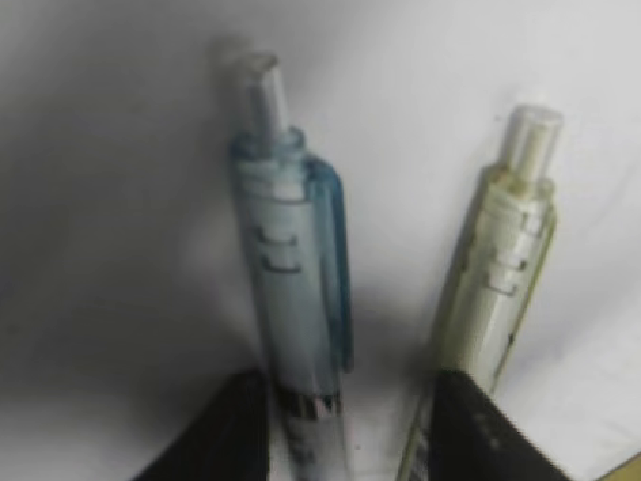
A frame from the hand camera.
Query: Guess how far the point at (126, 249) is from the lens. Report lengths in cm. Tell me briefly.
Result: The camera depth at the point at (126, 249) is 9.6 cm.
Query: How far does the camera sit from the point at (571, 288), in cm? Answer in a sentence.
Result: Relative to the camera, the point at (571, 288) sits at a depth of 12.4 cm.
Query: How far does the camera sit from the blue pen seen at (295, 333), in cm? Answer in a sentence.
Result: The photo places the blue pen seen at (295, 333) at a depth of 10.0 cm.
Query: The beige pen seen at (496, 266) from the blue pen seen at (295, 333), distance, in cm? Answer in a sentence.
Result: The distance of the beige pen seen at (496, 266) from the blue pen seen at (295, 333) is about 3.4 cm.
